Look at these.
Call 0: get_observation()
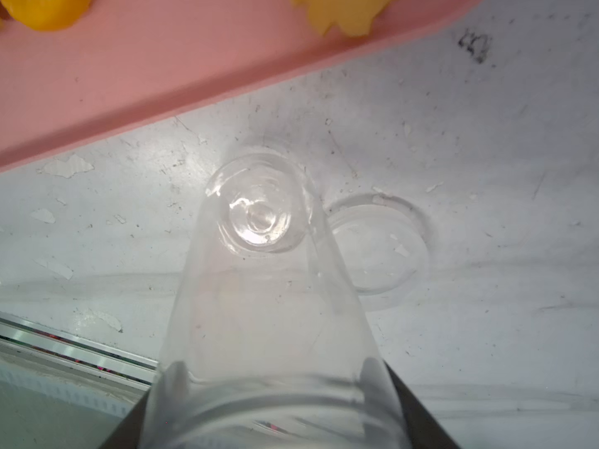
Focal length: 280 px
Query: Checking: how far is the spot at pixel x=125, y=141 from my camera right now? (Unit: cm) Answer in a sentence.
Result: The depth is 14.4 cm.
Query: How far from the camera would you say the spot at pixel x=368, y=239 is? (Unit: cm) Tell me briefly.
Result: Looks like 16.8 cm.
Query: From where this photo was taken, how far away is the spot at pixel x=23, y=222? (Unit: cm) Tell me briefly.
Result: Maybe 17.8 cm.
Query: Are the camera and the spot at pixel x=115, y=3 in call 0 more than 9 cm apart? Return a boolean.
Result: true
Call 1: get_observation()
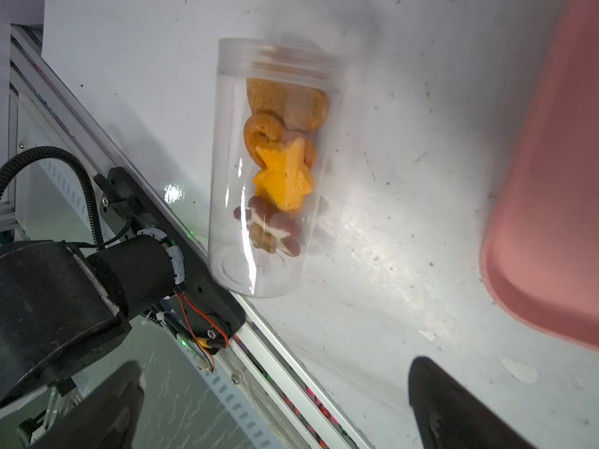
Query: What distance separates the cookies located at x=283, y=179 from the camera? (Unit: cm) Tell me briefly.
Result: Maybe 16.4 cm.
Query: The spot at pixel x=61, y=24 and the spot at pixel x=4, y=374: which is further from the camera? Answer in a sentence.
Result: It would be the spot at pixel x=61, y=24.
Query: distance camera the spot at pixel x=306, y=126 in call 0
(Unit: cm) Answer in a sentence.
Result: It's 13.6 cm away.
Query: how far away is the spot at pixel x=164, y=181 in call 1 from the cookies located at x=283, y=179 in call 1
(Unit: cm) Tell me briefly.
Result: 14.9 cm
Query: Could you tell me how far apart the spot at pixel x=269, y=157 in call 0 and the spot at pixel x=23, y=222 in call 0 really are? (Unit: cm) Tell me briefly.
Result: Best guess: 18.4 cm.
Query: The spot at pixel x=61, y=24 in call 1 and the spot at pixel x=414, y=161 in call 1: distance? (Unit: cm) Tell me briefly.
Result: About 35.3 cm apart.
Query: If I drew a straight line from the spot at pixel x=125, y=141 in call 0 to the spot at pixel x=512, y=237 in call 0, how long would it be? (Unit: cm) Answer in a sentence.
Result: It's about 21.6 cm.
